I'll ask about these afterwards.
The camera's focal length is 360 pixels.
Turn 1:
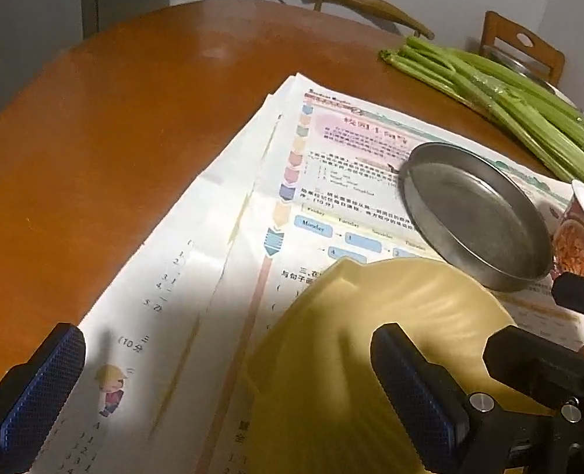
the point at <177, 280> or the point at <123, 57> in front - the point at <177, 280>
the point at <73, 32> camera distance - 59.7 cm
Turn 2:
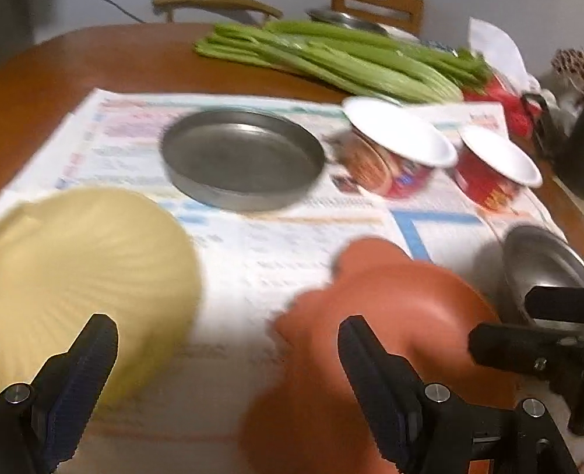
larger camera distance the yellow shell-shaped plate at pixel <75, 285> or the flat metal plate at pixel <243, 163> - the flat metal plate
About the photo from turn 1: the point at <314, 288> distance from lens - 14.9 cm
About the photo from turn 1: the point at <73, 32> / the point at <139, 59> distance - 51.7 cm
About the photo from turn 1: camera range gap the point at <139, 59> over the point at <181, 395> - 18.1 cm
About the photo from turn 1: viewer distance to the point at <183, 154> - 22.1 cm
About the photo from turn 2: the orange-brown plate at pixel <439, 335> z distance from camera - 20.8 cm
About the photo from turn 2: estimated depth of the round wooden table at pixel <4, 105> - 31.1 cm
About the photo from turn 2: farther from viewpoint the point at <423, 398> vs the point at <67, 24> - the point at <67, 24>
